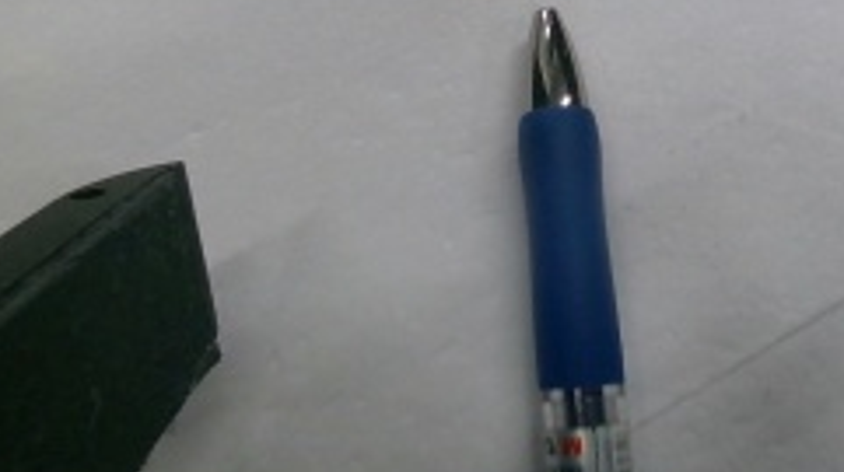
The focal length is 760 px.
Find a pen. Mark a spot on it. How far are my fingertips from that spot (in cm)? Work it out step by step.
Where the fingertips would meet: at (566, 233), depth: about 10.8 cm
Pen: at (576, 326), depth: about 10.3 cm
Forward = object depth - fingertip depth = 10.3 - 10.8 = -0.5 cm
Right of the fingertips: about 0.1 cm
Down from the fingertips: about 1.3 cm
Total distance = sqrt(forward^2 + right^2 + down^2) = sqrt((-0.5)^2 + 0.1^2 + 1.3^2) = 1.4 cm
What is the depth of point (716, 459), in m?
0.111
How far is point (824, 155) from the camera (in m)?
0.119
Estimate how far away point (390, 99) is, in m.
0.113
